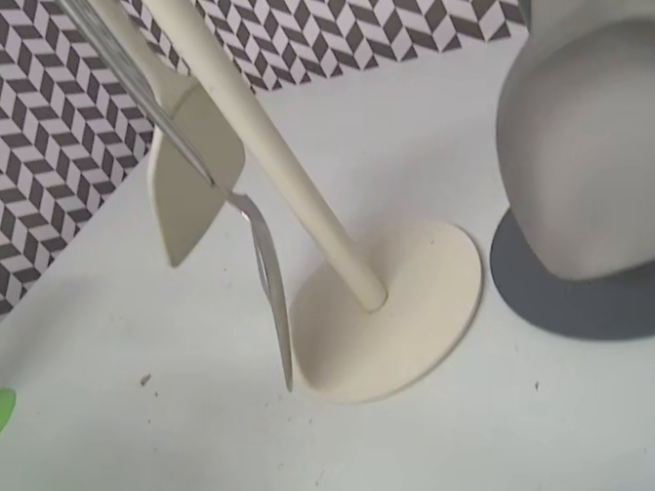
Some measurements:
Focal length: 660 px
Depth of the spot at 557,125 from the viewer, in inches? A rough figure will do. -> Approx. 10 inches
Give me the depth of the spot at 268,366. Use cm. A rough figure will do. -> Approx. 41 centimeters
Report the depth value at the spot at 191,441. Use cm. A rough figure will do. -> Approx. 40 centimeters
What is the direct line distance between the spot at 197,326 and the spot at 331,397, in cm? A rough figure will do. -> Approx. 14 centimeters
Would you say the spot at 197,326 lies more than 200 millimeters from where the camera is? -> Yes
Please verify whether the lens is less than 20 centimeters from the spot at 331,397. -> No
